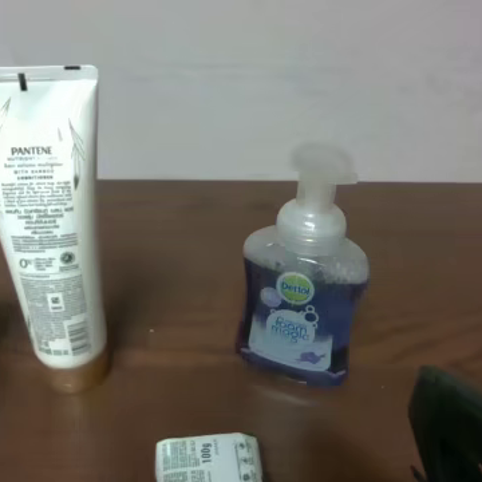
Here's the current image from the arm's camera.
To stop the tube from being pushed sideways into the bottle at (304, 261), which side of the tube should a stopper go on, left or right, as the camera sees it?
Answer:
right
In the camera image, which one lacks the other on its left side: the bottle at (304, 261) or the tube?
Answer:
the tube
If a scanner read this picture from top to bottom, which of the bottle at (304, 261) or the tube would get scanned first?
Answer:
the tube
If a loop walks image rows from top to bottom, which of the bottle at (304, 261) or the tube does it hit first?
Answer:
the tube
